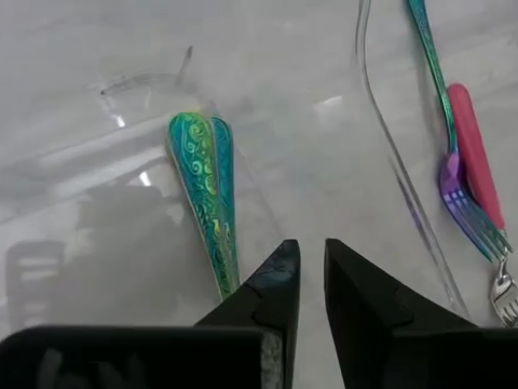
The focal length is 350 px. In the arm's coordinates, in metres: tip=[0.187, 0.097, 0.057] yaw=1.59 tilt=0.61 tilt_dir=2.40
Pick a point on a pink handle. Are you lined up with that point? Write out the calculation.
Pink handle: pixel (472, 150)
Spot straight below the gripper: (240, 248)
Offset right in the picture ≈ 0.149 m
Offset up in the picture ≈ 0.058 m
Picture right, in the arm's axes = (cos(yaw), sin(yaw)) = (cos(1.59), sin(1.59)) = (-0.019, 1.000)
Picture up, in the arm's axes = (-sin(yaw), cos(yaw)) = (-1.000, -0.019)
Move = offset right · picture right + offset up · picture up = 0.149 · (-0.019, 1.000) + 0.058 · (-1.000, -0.019) = (-0.061, 0.148) m
New position = tip + move = (0.187, 0.097) + (-0.061, 0.148) = (0.126, 0.245) m
Length of the move = √((-0.061)² + 0.148²) = 0.160 m
Lined up (within 0.02 m)? 0.160 ≥ 0.02, so no
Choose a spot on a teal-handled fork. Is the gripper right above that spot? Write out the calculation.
Teal-handled fork: pixel (472, 219)
Spot straight below the gripper: (240, 248)
Offset right in the picture ≈ 0.150 m
Offset up in the picture ≈ 0.014 m
Picture right, in the arm's axes = (cos(yaw), sin(yaw)) = (cos(1.59), sin(1.59)) = (-0.019, 1.000)
Picture up, in the arm's axes = (-sin(yaw), cos(yaw)) = (-1.000, -0.019)
Move = offset right · picture right + offset up · picture up = 0.150 · (-0.019, 1.000) + 0.014 · (-1.000, -0.019) = (-0.017, 0.150) m
New position = tip + move = (0.187, 0.097) + (-0.017, 0.150) = (0.170, 0.247) m
Length of the move = √((-0.017)² + 0.150²) = 0.151 m
Lined up (within 0.02 m)? 0.151 ≥ 0.02, so no
